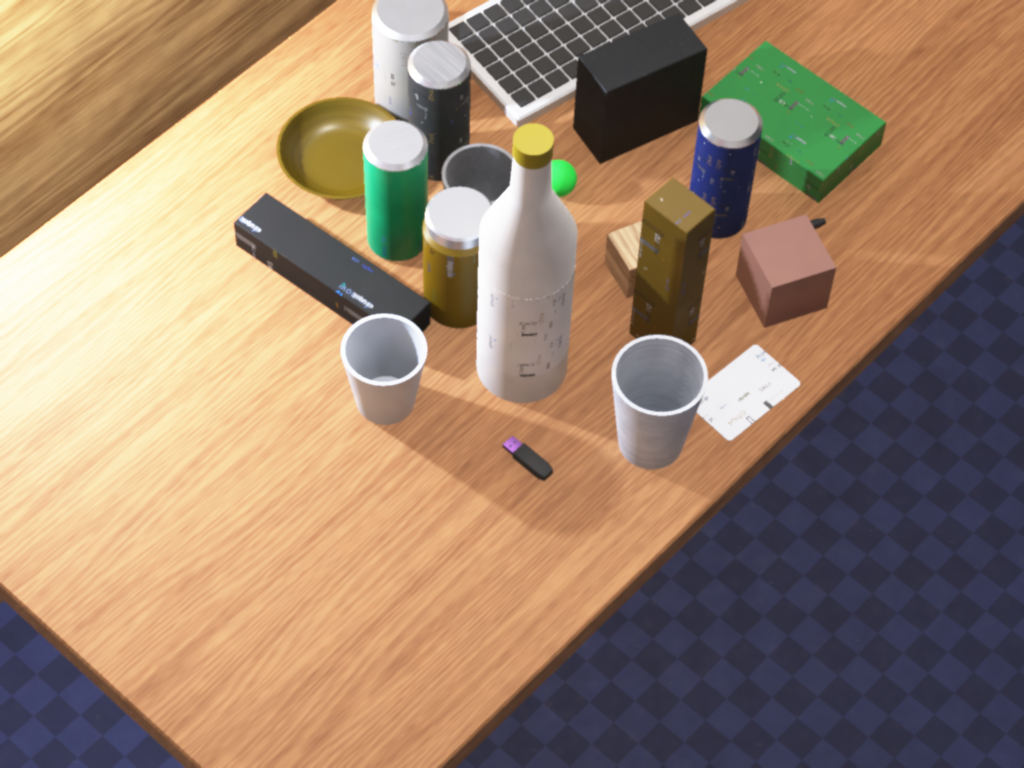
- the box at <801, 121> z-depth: 2.18 meters
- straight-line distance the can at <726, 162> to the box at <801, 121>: 0.15 meters
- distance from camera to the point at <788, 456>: 3.03 meters
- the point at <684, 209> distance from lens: 1.93 meters
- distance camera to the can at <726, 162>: 2.06 meters
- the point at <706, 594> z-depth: 2.93 meters
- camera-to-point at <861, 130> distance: 2.18 meters
